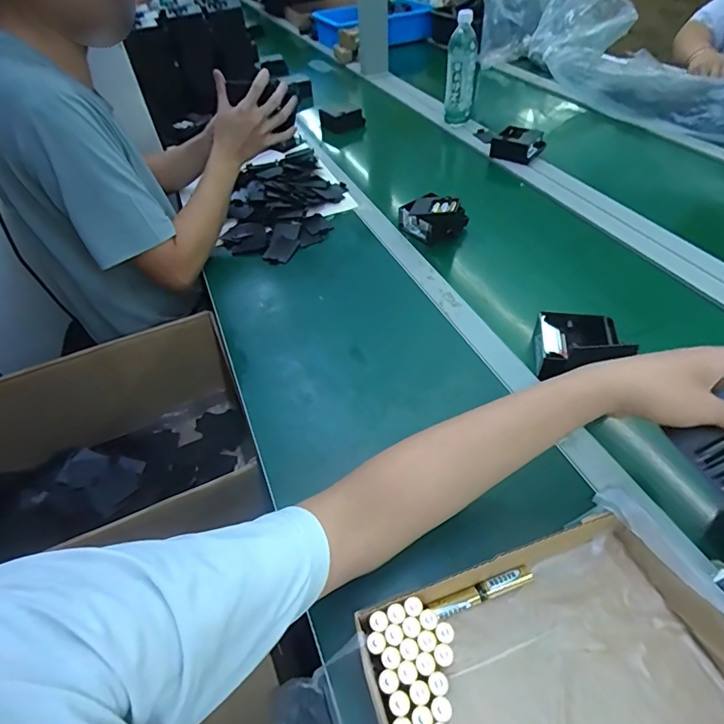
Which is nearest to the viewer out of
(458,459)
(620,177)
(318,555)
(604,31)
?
(318,555)

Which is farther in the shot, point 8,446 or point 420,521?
point 8,446

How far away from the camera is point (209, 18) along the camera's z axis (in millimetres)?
1148

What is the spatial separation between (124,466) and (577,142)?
1359 mm

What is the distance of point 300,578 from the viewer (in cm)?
31.1

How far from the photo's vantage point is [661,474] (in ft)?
1.549

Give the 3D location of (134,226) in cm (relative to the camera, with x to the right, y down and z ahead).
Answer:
(-32.7, -19.5, 65.0)

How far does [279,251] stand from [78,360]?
0.362 m

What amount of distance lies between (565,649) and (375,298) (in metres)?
0.448

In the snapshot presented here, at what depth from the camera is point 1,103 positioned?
0.599 metres

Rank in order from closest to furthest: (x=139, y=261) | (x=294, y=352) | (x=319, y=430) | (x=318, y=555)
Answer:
(x=318, y=555), (x=319, y=430), (x=294, y=352), (x=139, y=261)

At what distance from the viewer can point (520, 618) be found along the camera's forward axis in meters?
0.376

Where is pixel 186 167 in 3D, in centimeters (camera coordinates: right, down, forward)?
(-36.2, -40.2, 93.2)

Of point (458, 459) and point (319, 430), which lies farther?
point (319, 430)

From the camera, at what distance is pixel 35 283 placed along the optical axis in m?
0.937

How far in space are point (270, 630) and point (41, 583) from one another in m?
0.140

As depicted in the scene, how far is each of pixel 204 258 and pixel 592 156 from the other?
3.634 feet

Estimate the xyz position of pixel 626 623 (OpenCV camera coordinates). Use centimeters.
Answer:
(21.4, 21.2, 36.5)

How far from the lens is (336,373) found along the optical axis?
565 millimetres

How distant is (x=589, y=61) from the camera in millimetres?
1091

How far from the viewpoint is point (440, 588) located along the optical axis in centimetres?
38.1

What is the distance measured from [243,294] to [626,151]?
1.138 meters
